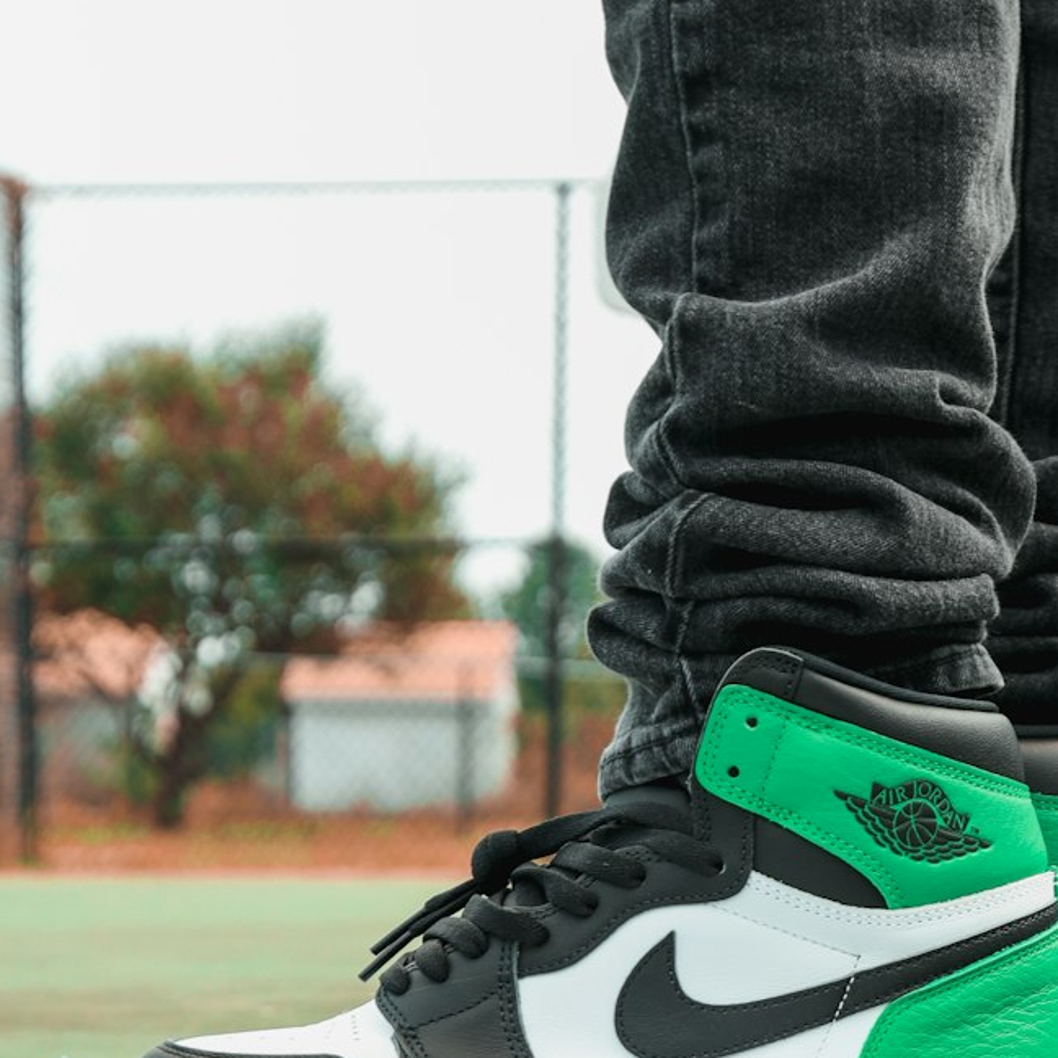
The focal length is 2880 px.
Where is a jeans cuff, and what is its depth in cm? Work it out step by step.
Location: (686, 732)
Edges: (600, 768), (991, 660)
Size in pixels = sqrt((991 - 600)**2 + (768 - 660)**2) = 406 px
Physical size ~ 13.1 cm
Distance = focal length * physical size / size in pixels = 2880 * 13.1 / 406 = 92.9 cm
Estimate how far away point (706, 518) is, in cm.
88.6
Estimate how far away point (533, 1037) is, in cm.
90.6
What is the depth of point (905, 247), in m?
0.885
